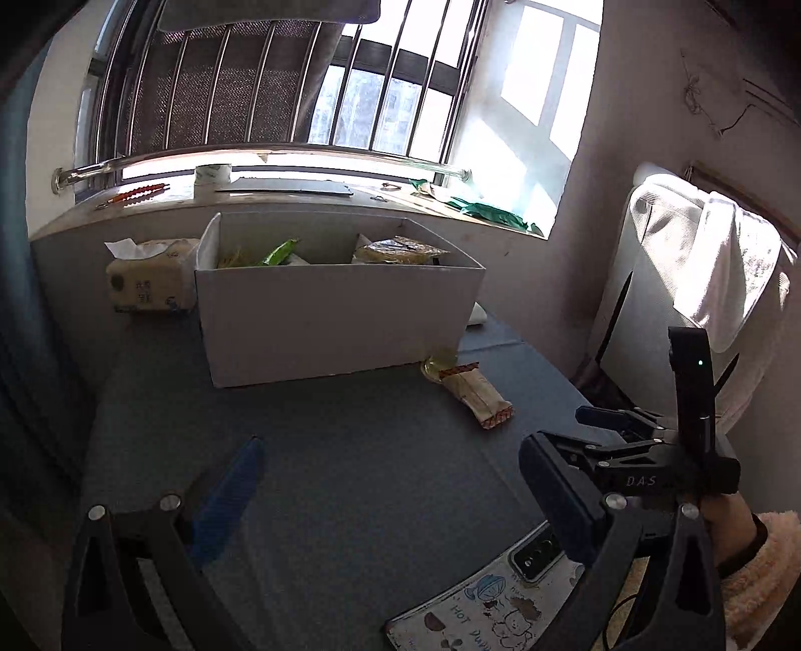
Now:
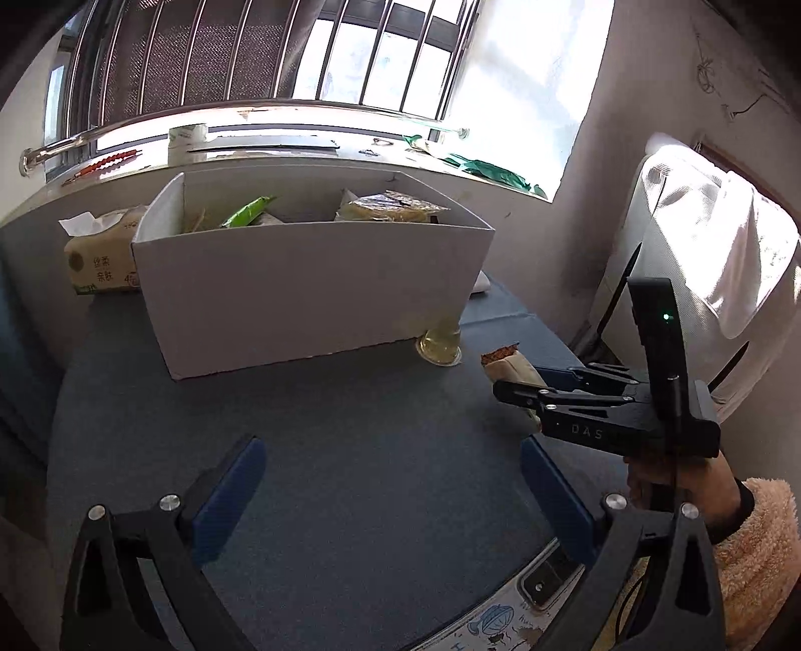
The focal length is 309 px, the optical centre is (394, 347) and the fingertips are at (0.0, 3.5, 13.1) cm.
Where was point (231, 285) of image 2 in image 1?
[272, 313]
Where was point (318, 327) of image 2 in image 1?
[340, 350]
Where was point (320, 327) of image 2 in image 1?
[342, 350]
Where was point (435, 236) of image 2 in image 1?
[436, 276]
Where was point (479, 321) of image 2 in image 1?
[476, 349]
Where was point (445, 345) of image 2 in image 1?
[445, 368]
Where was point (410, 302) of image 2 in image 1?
[415, 331]
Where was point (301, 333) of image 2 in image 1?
[326, 354]
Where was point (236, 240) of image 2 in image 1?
[274, 277]
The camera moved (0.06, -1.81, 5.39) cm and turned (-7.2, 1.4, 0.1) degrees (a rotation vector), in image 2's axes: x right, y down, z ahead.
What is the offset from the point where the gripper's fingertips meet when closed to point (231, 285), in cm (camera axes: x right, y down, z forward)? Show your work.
In image 1: (272, 313)
Lens distortion: too large to triangulate
Depth by eye ≈ 17.5 cm
Right of the camera ≈ -10.4 cm
Down from the camera ≈ -3.9 cm
Offset = (right, down, depth) - fingertips = (-10.4, -3.9, 17.5) - (0.0, 3.5, 13.1) = (-10.4, -7.4, 4.4) cm
Is that point where the fingertips would close? no
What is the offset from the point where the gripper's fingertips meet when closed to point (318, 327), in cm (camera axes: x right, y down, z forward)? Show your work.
In image 1: (340, 350)
Lens distortion: small
Corrected for the turn = (340, 350) rotated by (7.2, -1.4, -0.1) degrees = (332, 311)
Disparity in y = 311 - 327 = -16 px
Pixels from centre = 311 - 347 = -36 px
Depth = (focal length × move down - pixels from centre × move ahead) / disparity = (309 × (-1.81) - (-36) × 5.39) / (-16) = (-559.29 - (-194.04)) / (-16) = -365.25 / (-16) = 22.8 cm
Right of the camera = (x - centre x) × depth / focal length = (318 - 394) × 22.8 / 309 = -5.6 cm
Down from the camera = (y - centre y) × depth / focal length = (327 - 347) × 22.8 / 309 = -1.5 cm
Offset = (right, down, depth) - fingertips = (-5.6, -1.5, 22.8) - (0.0, 3.5, 13.1) = (-5.6, -5.0, 9.7) cm
Is that point where the fingertips would close? no
